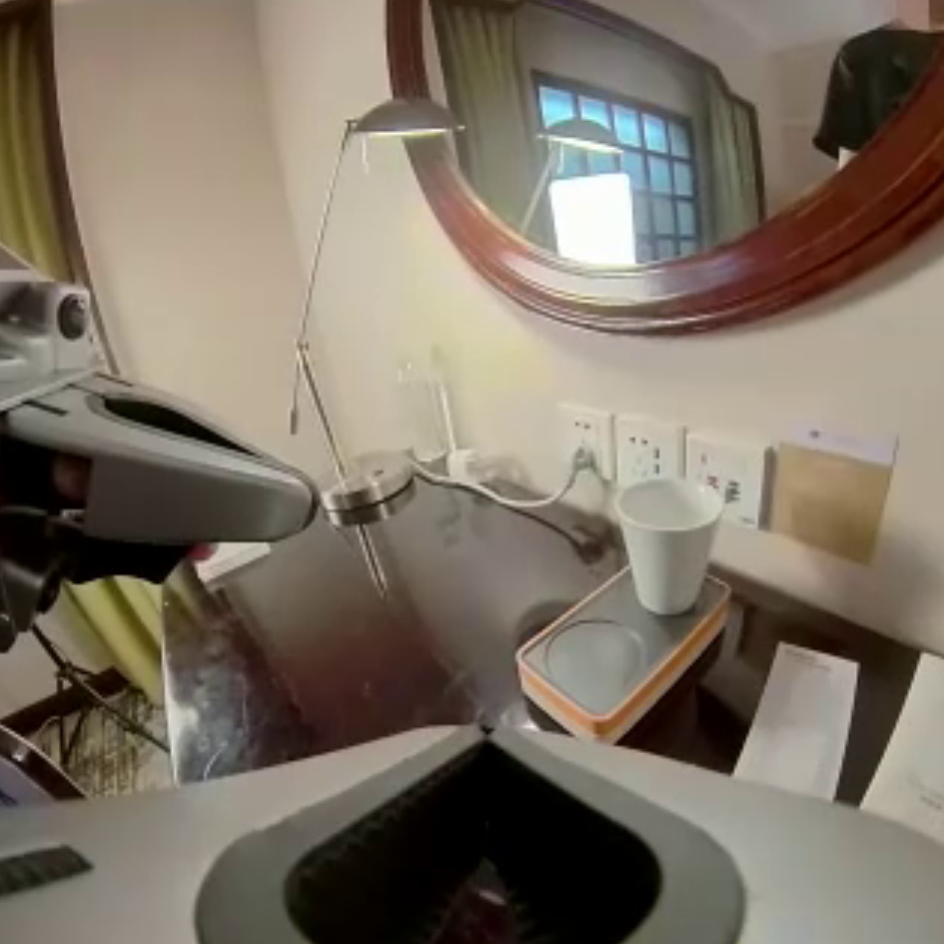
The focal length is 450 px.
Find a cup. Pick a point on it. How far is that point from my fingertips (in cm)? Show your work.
Where the fingertips would meet: pixel (457, 705), depth ≈ 10.7 cm
Cup: pixel (669, 543), depth ≈ 31.1 cm
Forward = object depth − fingertip depth = 31.1 − 10.7 = 20.4 cm
Right of the fingertips ≈ 14.0 cm
Down from the fingertips ≈ -1.7 cm
Total distance = √(forward² + right² + down²) = √(20.4² + 14.0² + (-1.7)²) = 24.8 cm
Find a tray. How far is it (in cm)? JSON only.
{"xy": [612, 651], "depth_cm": 33.7}
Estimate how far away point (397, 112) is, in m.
0.361
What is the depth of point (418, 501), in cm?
73.1
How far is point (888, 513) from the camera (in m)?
0.298
